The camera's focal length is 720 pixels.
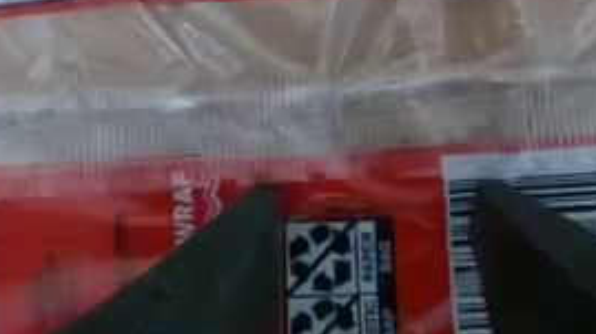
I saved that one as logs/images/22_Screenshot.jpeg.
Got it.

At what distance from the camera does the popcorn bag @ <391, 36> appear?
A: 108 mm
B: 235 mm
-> A
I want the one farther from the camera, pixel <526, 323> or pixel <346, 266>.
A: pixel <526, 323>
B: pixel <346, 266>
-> B
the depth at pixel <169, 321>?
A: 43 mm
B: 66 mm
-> B
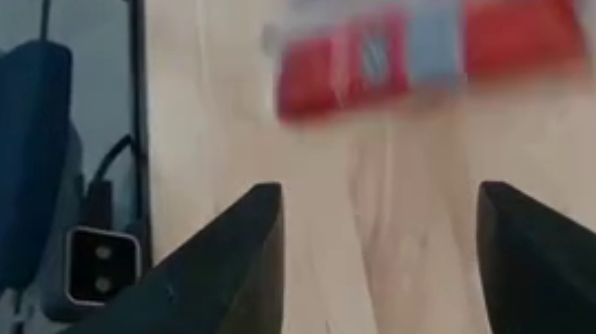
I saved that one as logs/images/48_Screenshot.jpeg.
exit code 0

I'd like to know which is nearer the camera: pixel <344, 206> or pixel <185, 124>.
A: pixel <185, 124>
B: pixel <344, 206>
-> B
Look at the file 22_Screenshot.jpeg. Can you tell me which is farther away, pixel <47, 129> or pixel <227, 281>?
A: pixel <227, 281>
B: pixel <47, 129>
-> B
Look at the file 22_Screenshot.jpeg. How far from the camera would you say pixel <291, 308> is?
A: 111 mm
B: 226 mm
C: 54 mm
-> A
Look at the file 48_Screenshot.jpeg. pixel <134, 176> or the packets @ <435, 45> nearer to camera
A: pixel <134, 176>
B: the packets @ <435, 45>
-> B
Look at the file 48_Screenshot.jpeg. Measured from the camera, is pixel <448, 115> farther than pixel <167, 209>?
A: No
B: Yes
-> A
